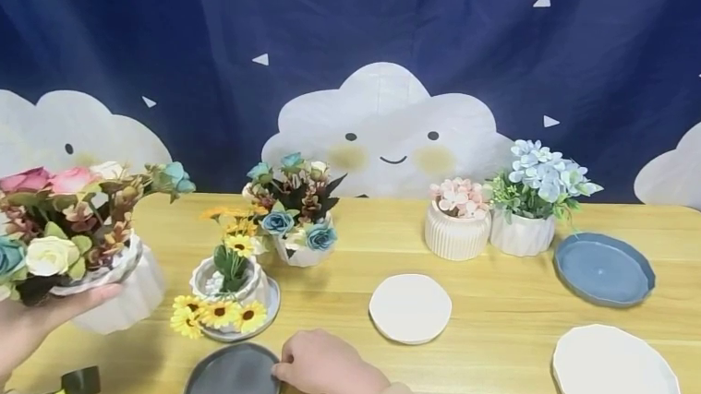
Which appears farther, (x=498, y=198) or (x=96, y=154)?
(x=96, y=154)

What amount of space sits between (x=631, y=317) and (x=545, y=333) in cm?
12.1

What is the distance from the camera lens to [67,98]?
2.159 feet

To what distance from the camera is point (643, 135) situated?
2.049ft

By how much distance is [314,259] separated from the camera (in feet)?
2.21

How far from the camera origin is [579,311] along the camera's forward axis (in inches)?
22.88

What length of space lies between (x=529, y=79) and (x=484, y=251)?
29.7 cm

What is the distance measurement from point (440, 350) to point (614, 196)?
1.412 feet

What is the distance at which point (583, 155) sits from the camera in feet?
2.17

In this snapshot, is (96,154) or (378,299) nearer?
(378,299)

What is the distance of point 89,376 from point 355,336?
282 mm

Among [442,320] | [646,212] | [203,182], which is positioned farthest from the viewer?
[203,182]

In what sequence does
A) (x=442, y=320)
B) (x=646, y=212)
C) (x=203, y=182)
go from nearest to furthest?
1. (x=442, y=320)
2. (x=646, y=212)
3. (x=203, y=182)

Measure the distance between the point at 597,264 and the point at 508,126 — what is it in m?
0.26

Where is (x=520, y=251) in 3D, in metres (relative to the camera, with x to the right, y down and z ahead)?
(0.255, 0.090, 0.642)

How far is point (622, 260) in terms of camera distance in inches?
24.60

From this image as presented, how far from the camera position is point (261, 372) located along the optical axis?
0.55m

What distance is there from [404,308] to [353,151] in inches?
11.28

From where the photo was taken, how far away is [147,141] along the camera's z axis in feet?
2.50

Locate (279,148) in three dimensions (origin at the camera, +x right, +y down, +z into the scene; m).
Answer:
(-0.117, -0.091, 0.734)

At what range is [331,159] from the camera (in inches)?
28.76

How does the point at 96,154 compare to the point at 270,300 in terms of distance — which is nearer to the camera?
the point at 270,300

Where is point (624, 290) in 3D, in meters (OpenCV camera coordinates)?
(0.383, 0.146, 0.592)
